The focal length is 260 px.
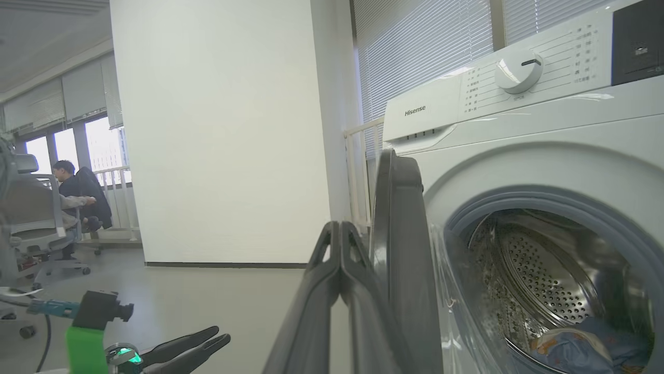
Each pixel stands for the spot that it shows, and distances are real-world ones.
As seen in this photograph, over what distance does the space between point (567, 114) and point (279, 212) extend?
167.9 cm

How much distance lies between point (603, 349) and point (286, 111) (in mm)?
1699

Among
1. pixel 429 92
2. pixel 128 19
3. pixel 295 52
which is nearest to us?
pixel 429 92

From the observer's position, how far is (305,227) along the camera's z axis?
5.744ft

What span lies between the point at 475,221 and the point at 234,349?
1.07 meters

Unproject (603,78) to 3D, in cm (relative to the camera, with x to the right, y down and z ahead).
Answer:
(29.0, -11.7, 25.7)

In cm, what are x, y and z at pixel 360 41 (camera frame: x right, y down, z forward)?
(20.5, -107.2, 185.7)

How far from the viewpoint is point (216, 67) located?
1787mm

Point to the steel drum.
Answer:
(539, 270)

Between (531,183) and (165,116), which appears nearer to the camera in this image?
(531,183)

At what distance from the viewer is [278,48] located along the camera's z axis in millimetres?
1619

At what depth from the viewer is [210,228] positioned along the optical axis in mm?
1942

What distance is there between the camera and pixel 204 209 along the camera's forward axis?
1935 mm

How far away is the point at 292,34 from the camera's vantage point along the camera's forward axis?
5.102 feet

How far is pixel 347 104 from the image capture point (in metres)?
1.92

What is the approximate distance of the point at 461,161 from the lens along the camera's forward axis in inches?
16.40

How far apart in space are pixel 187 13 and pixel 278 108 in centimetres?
94.9

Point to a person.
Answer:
(72,192)

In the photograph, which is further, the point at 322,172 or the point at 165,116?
the point at 165,116
